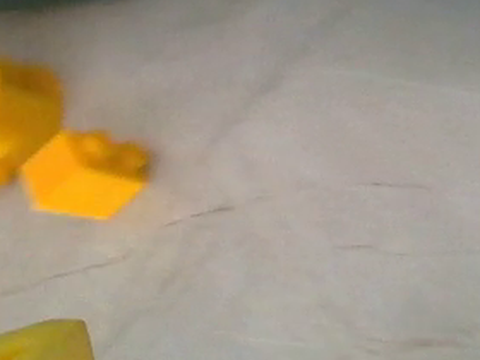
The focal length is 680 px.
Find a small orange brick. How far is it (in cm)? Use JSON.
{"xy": [86, 174], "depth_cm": 18.7}
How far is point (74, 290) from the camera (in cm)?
21.3
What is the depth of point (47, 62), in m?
0.24
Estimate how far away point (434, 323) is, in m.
0.17
